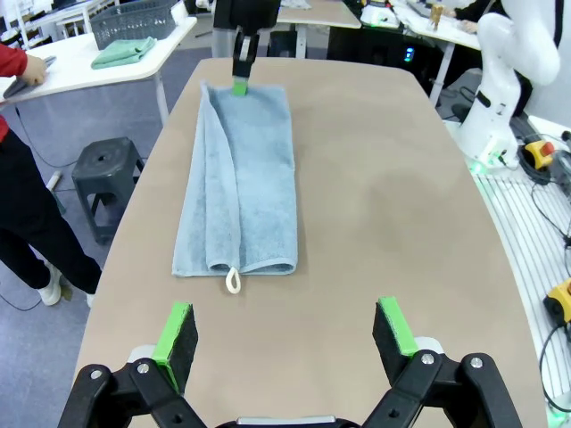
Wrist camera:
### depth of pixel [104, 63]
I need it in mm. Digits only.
814

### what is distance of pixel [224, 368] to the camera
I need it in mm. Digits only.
323

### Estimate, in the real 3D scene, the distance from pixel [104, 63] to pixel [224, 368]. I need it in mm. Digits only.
949

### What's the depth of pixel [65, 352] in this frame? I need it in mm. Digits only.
1102

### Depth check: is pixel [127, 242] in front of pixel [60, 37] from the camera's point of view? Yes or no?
Yes

